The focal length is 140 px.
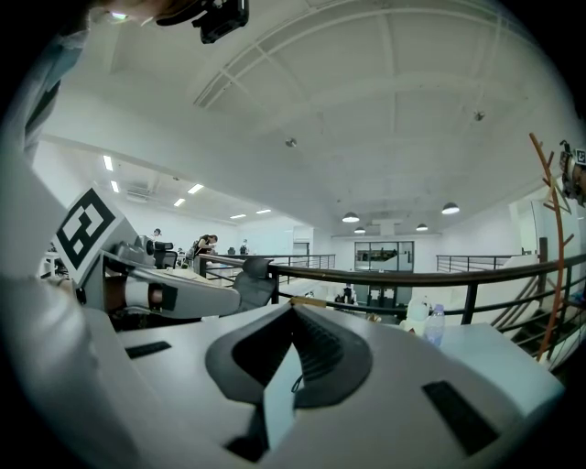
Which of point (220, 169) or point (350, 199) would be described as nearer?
point (220, 169)

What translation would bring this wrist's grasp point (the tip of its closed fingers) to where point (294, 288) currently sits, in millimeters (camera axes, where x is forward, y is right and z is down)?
(3889, 18, 1534)

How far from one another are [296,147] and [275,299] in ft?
10.289

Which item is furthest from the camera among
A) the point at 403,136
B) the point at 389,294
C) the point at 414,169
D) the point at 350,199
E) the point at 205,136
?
the point at 389,294

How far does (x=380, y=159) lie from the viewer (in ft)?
9.679

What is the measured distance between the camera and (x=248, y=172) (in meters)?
2.702

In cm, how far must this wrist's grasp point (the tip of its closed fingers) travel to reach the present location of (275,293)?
109.1

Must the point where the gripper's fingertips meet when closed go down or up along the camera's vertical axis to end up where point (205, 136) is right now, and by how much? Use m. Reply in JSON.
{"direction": "up", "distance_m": 1.765}

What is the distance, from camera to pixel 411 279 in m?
0.613

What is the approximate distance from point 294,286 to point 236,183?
10.647ft

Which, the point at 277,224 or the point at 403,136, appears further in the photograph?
the point at 277,224

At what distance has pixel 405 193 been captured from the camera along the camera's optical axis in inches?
162.96

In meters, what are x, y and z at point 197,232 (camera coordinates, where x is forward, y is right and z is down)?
(5.752, -4.570, -0.149)

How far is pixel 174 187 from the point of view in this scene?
12.943 ft

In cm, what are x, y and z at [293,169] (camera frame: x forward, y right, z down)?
(360.9, -1.5, -184.2)

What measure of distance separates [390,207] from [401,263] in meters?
2.918

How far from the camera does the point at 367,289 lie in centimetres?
691.4

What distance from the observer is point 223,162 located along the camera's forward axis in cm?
224.3

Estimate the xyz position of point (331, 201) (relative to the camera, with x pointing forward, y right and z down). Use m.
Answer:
(5.203, 1.482, -1.341)

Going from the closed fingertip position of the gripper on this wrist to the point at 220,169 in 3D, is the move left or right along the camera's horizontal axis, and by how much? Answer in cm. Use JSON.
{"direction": "left", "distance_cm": 135.0}

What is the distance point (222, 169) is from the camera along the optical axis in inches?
88.56

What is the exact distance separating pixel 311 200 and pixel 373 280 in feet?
13.929

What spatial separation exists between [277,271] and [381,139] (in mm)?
3388

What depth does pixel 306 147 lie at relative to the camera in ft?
9.362

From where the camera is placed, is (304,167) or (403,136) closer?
(403,136)

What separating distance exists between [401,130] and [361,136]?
88.4 cm

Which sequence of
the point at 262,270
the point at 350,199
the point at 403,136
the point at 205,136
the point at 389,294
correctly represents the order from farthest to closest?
the point at 389,294, the point at 350,199, the point at 403,136, the point at 205,136, the point at 262,270
